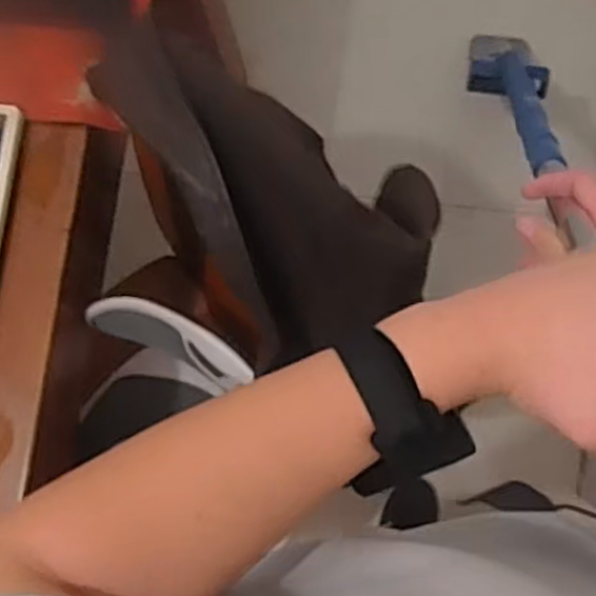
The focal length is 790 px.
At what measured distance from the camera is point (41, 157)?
3.038 ft

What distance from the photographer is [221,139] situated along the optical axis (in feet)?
2.31

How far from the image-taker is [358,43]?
72.72 inches

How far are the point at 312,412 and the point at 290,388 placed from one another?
0.02 meters

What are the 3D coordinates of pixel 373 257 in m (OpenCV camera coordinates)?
(0.069, -0.036, 0.728)

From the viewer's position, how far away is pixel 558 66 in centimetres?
178.5

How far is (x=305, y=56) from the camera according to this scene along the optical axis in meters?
1.83

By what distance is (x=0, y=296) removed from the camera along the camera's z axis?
893mm

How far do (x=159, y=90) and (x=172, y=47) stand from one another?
0.118 ft

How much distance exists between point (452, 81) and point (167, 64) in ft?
4.15

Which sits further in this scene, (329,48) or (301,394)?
(329,48)

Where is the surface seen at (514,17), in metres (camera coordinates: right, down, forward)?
(0.486, -0.623, 1.824)

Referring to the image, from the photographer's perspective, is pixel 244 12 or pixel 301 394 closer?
pixel 301 394

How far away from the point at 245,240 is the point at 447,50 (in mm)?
1294

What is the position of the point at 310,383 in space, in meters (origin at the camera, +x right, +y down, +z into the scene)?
(0.006, 0.041, 0.373)

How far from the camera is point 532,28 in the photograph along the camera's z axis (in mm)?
1809

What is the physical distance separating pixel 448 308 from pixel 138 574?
0.627 ft

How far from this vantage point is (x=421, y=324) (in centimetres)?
38.6

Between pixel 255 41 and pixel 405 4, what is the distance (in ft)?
1.17

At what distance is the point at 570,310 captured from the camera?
0.37 metres
